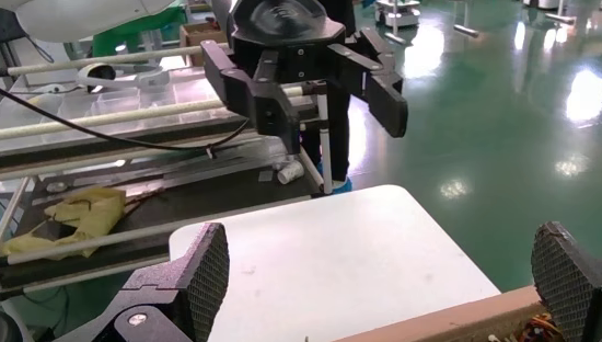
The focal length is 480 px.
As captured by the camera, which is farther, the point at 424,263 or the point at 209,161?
the point at 209,161

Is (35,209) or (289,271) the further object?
(35,209)

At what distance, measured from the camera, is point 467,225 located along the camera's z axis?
2262 mm

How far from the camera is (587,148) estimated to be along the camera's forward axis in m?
2.792

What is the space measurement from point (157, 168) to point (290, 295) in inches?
48.39

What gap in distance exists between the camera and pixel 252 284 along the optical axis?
3.046ft

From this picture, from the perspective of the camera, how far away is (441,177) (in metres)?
2.671

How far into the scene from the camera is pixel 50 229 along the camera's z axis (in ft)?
5.228

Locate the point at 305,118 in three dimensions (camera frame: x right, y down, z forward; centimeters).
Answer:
(2.0, -16.0, 152.1)

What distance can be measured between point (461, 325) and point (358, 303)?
1.435 feet

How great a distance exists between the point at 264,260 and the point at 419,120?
2590 millimetres

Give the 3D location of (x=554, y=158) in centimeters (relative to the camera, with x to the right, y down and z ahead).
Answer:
(151.4, -7.8, 272.8)

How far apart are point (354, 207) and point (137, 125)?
0.706 meters

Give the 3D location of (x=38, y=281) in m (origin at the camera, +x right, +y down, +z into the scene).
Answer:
(-0.792, 0.338, 1.502)

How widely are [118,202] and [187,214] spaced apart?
0.752ft

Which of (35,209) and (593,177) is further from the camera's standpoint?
(593,177)

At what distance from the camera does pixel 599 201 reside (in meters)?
2.320

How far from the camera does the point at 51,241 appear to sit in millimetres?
1486

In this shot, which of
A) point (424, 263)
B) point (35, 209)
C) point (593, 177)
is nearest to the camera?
point (424, 263)

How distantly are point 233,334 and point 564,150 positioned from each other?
104.91 inches

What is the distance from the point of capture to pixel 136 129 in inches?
56.08

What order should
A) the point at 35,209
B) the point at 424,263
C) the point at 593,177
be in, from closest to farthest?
the point at 424,263
the point at 35,209
the point at 593,177

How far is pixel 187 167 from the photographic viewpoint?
1.963 m
